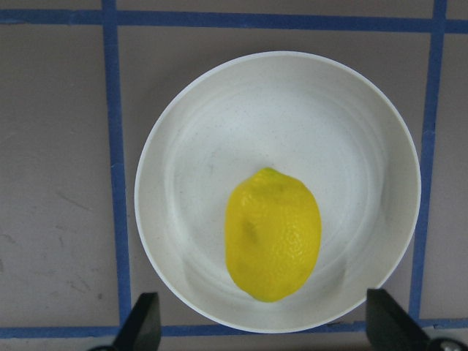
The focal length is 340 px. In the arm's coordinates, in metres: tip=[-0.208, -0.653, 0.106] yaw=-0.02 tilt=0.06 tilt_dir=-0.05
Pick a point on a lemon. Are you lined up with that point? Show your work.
Lemon: pixel (272, 224)
Going straight down, the gripper lands at: (251, 262)
Offset right in the picture ≈ 0.013 m
Offset up in the picture ≈ 0.024 m
Picture right, in the arm's axes = (cos(yaw), sin(yaw)) = (cos(-0.02), sin(-0.02)) = (1.000, -0.020)
Picture up, in the arm's axes = (-sin(yaw), cos(yaw)) = (0.020, 1.000)
Move = offset right × picture right + offset up × picture up = 0.013 × (1.000, -0.020) + 0.024 × (0.020, 1.000) = (0.013, 0.024) m
New position = tip + move = (-0.208, -0.653) + (0.013, 0.024) = (-0.195, -0.629) m
Distance to move = √(0.013² + 0.024²) = 0.027 m
Lined up (within 0.02 m)? 0.027 ≥ 0.02, so no
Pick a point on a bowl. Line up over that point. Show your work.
Bowl: pixel (296, 113)
Going straight down, the gripper lands at: (251, 262)
Offset right in the picture ≈ 0.039 m
Offset up in the picture ≈ 0.094 m
Picture right, in the arm's axes = (cos(yaw), sin(yaw)) = (cos(-0.02), sin(-0.02)) = (1.000, -0.020)
Picture up, in the arm's axes = (-sin(yaw), cos(yaw)) = (0.020, 1.000)
Move = offset right × picture right + offset up × picture up = 0.039 × (1.000, -0.020) + 0.094 × (0.020, 1.000) = (0.041, 0.093) m
New position = tip + move = (-0.208, -0.653) + (0.041, 0.093) = (-0.167, -0.560) m
Distance to move = √(0.041² + 0.093²) = 0.102 m
Lined up already (within 0.02 m)? 0.102 ≥ 0.02, so no
